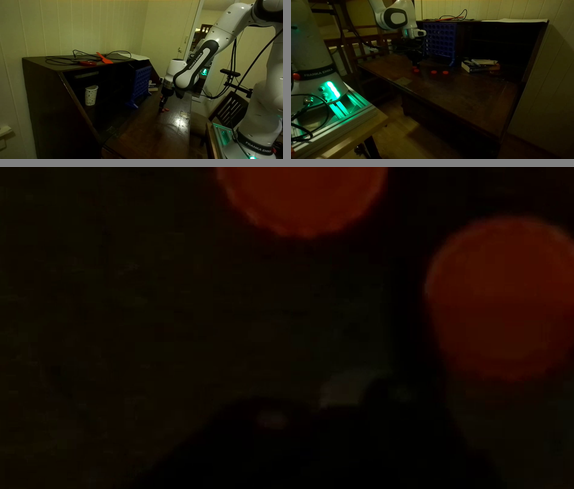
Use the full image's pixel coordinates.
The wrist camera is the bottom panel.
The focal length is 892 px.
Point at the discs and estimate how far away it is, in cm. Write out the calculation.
Pixel: (508, 299)
Edges: (492, 217), (532, 377)
Size in pixels = √((532 − 492)² + (377 − 217)²) = 165 px
Real size ≈ 2.8 cm
Depth = focal length × real size / size in pixels = 892 × 2.8 / 165 = 15.1 cm
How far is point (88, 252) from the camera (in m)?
0.175
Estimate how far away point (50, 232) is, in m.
0.173
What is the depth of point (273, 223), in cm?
16.2
